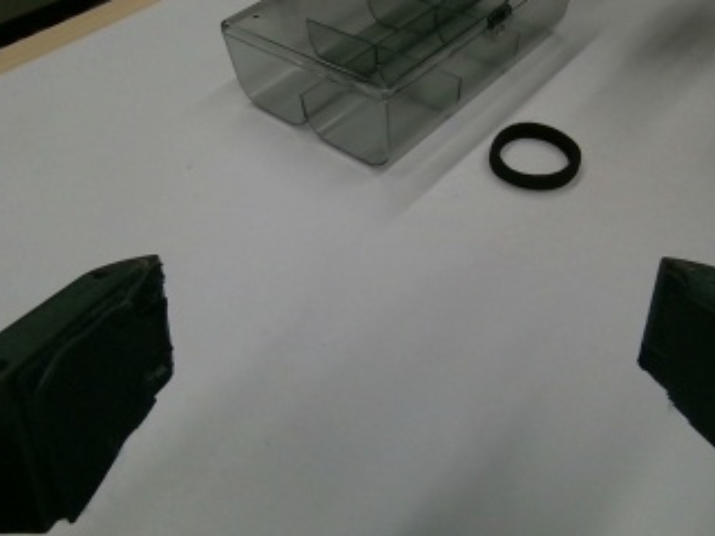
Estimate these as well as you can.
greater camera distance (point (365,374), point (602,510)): point (365,374)
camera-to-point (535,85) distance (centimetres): 28.7
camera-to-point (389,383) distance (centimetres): 18.2
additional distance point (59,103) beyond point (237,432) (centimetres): 14.9
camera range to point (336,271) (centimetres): 21.7
